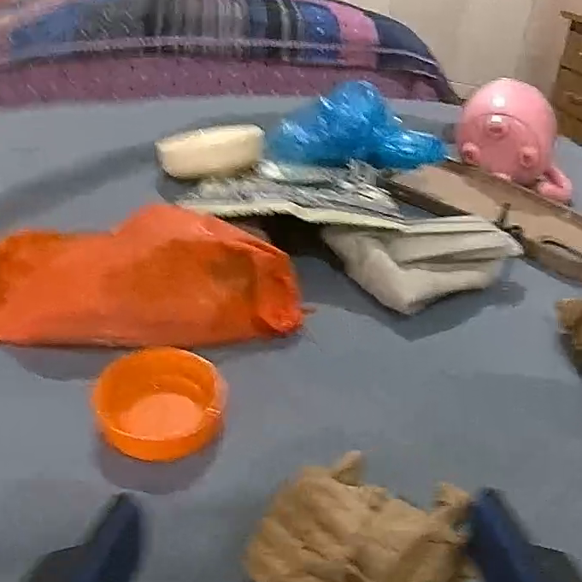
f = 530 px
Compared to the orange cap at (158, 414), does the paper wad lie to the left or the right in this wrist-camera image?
right
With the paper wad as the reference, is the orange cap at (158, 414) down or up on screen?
up
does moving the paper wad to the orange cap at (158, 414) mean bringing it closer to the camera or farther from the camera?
farther
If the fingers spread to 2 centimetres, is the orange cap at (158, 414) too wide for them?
yes
